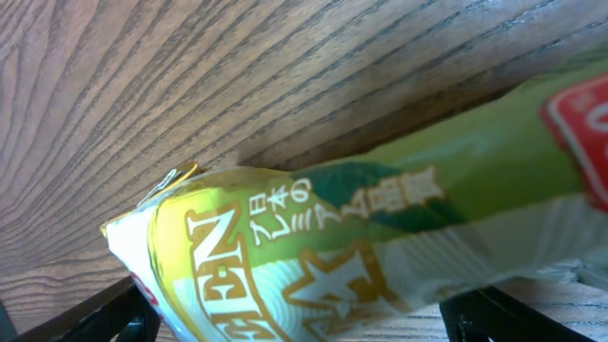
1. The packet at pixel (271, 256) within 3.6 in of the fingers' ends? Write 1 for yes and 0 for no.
1
